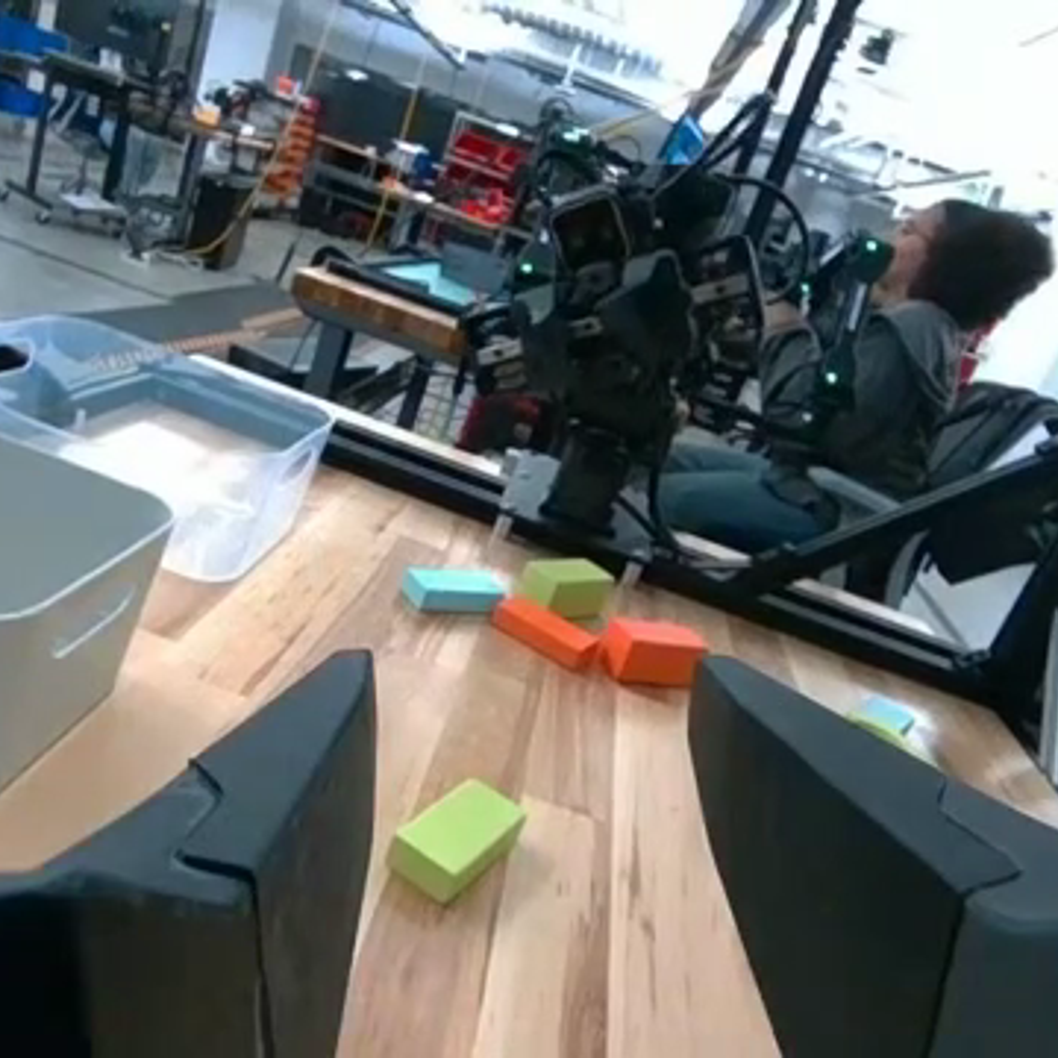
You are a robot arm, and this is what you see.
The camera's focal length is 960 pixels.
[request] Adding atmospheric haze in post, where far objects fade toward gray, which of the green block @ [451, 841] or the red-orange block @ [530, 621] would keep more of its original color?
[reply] The green block
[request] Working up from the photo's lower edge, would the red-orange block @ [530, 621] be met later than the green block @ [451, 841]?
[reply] Yes
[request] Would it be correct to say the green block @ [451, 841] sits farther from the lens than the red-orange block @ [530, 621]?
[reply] No
